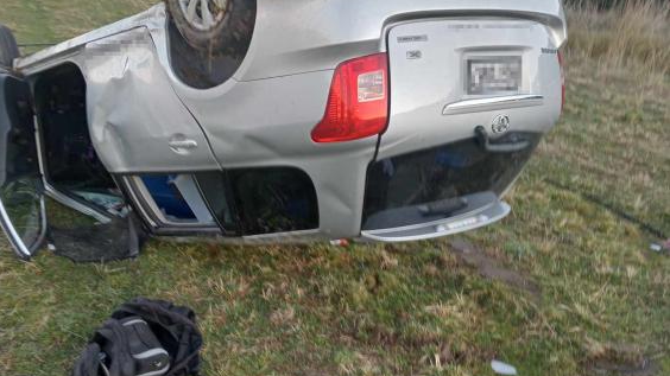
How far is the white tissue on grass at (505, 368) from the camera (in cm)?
291.6
